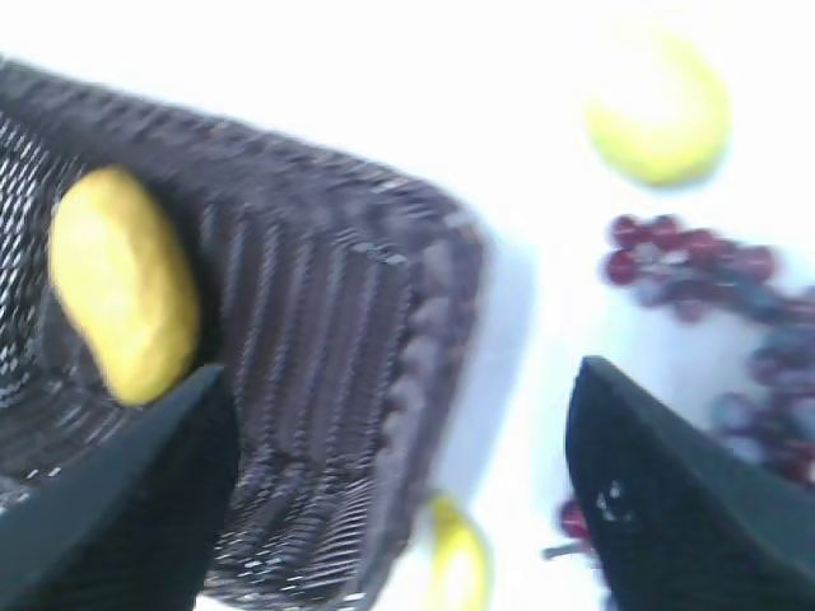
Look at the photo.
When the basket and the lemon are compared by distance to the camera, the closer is the lemon.
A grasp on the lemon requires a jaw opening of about 2.8 inches.
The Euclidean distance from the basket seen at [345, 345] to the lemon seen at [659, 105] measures 7.7 inches.
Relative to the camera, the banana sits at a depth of 13.4 inches.
